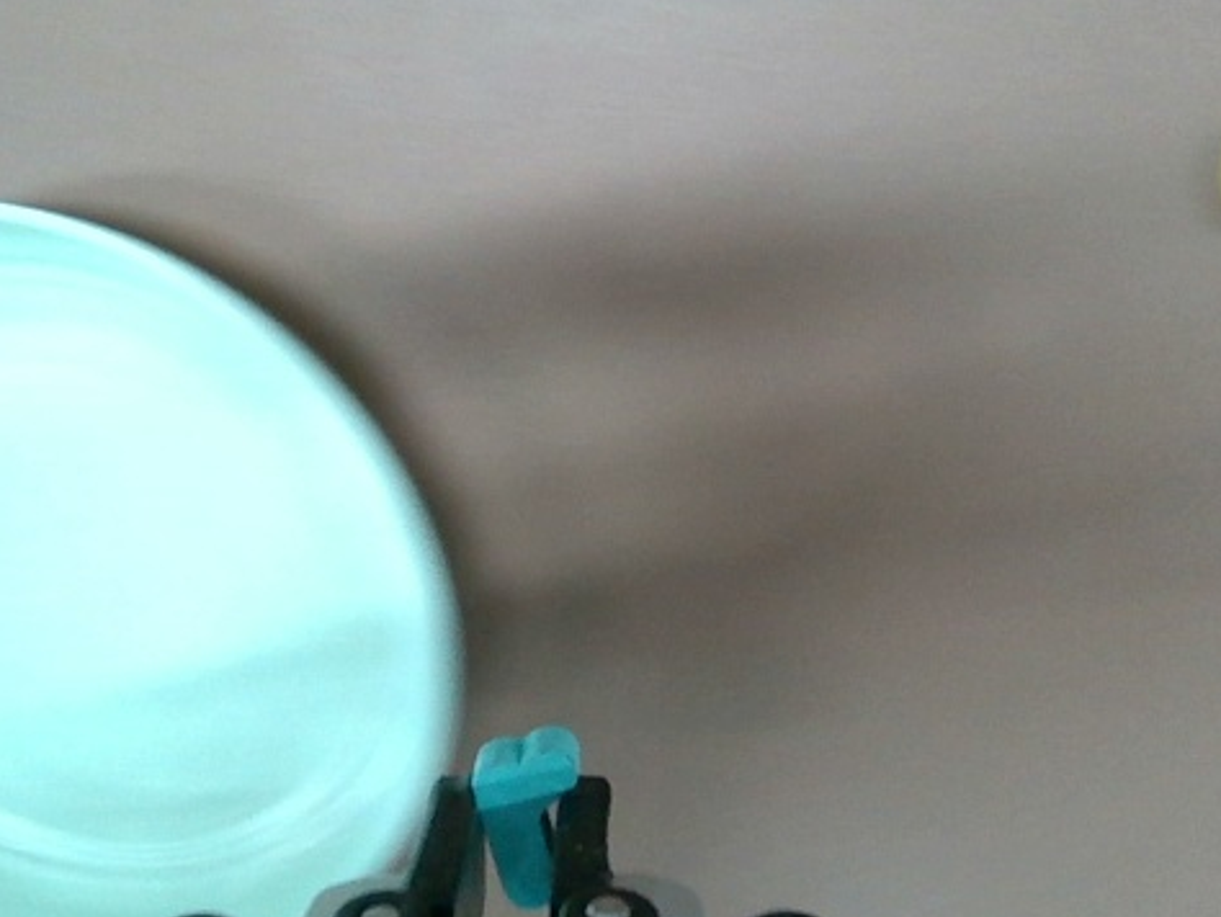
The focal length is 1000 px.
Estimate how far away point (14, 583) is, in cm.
24.4
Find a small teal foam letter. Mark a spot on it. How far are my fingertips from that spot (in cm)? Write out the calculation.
Where the fingertips would meet: at (517, 834), depth ≈ 16.4 cm
Small teal foam letter: at (524, 807), depth ≈ 15.3 cm
Ahead = object depth − fingertip depth = 15.3 − 16.4 = -1.1 cm
Right of the fingertips ≈ 0.2 cm
Down from the fingertips ≈ -0.8 cm
Distance = √(ahead² + right² + down²) = √((-1.1)² + 0.2² + (-0.8)²) = 1.4 cm
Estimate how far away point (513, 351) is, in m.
0.23
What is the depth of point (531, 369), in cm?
22.6
